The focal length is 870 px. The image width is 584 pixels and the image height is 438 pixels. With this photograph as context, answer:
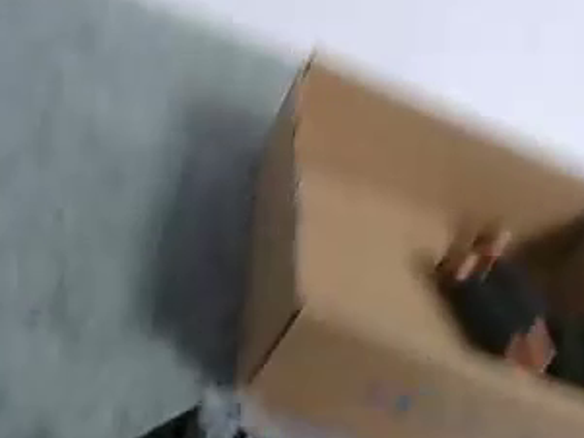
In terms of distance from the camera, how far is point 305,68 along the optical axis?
35.9 centimetres

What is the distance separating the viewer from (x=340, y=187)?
0.397 m

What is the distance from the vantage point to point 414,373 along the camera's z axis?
10.10 inches

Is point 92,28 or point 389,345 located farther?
point 92,28

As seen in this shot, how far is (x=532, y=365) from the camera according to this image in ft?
1.118

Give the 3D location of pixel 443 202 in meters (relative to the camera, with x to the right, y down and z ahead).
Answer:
(0.069, -0.007, 0.403)

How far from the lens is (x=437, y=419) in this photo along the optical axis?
0.270 m

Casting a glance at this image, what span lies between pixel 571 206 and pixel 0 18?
26.3 centimetres

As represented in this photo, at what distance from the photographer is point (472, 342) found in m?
0.350

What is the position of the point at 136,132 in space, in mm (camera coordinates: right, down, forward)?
(-63, -35, 360)

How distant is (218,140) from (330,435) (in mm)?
155

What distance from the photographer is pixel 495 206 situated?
0.404 metres

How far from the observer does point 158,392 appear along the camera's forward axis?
26.2 cm

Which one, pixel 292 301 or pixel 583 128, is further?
pixel 583 128

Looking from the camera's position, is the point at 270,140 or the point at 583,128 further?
the point at 583,128

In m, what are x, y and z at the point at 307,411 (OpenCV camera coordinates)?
(0.005, 0.060, 0.270)

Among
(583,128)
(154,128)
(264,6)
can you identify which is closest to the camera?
(154,128)

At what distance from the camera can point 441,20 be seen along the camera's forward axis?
477 mm

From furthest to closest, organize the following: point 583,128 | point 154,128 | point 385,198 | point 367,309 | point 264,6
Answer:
point 583,128 → point 264,6 → point 385,198 → point 154,128 → point 367,309

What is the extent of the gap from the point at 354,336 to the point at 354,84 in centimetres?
15.1

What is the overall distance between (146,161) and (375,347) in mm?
141

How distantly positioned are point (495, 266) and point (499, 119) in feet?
0.545

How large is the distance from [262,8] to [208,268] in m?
0.194
